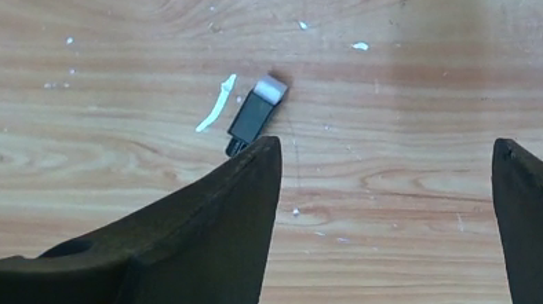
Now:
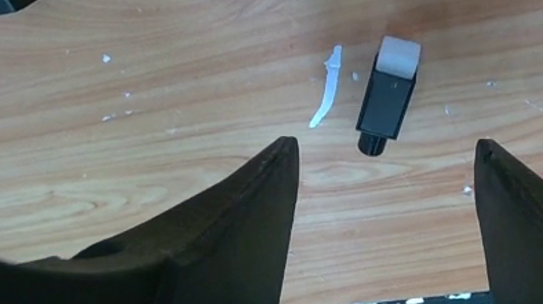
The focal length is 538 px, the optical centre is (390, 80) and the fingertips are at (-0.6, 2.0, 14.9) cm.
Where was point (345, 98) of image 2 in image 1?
[226, 114]
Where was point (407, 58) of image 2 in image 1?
[274, 90]
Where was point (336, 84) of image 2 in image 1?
[225, 102]
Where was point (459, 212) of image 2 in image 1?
[285, 231]
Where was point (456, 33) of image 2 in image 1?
[311, 85]
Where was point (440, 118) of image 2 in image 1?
[288, 146]
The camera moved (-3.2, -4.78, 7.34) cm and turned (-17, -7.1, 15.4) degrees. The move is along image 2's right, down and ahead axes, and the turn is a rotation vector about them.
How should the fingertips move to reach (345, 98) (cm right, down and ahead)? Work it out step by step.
In image 1: (226, 114)
Lens distortion: small
Without the rotation = (226, 114) rotated by (17, 7.1, -15.4) degrees = (288, -11)
Shift in y = -11 - 98 = -109 px
Pixels from centre = -11 - 80 = -91 px
Depth = (focal length * move down - pixels from centre * move ahead) / shift = (538 * (-4.78) - (-91) * 7.34) / (-109) = (-2571.64 - (-667.94)) / (-109) = -1903.7 / (-109) = 17.5 cm
Right of the camera = (x - centre x) * depth / focal length = (345 - 390) * 17.5 / 538 = -1.5 cm
Down from the camera = (y - centre y) * depth / focal length = (98 - 80) * 17.5 / 538 = 0.6 cm
Offset = (right, down, depth) - fingertips = (-1.5, 0.6, 17.5) - (-0.6, 2.0, 14.9) = (-0.9, -1.4, 2.6) cm
Between the fingers? no
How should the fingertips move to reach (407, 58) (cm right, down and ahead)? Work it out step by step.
In image 1: (274, 90)
Lens distortion: small
Without the rotation = (274, 90) rotated by (17, 7.1, -15.4) degrees = (325, -48)
Shift in y = -48 - 58 = -106 px
Pixels from centre = -48 - 80 = -128 px
Depth = (focal length * move down - pixels from centre * move ahead) / shift = (538 * (-4.78) - (-128) * 7.34) / (-106) = (-2571.64 - (-939.52)) / (-106) = -1632.12 / (-106) = 15.4 cm
Right of the camera = (x - centre x) * depth / focal length = (407 - 390) * 15.4 / 538 = 0.5 cm
Down from the camera = (y - centre y) * depth / focal length = (58 - 80) * 15.4 / 538 = -0.6 cm
Offset = (right, down, depth) - fingertips = (0.5, -0.6, 15.4) - (-0.6, 2.0, 14.9) = (1.1, -2.6, 0.5) cm
Between the fingers? no
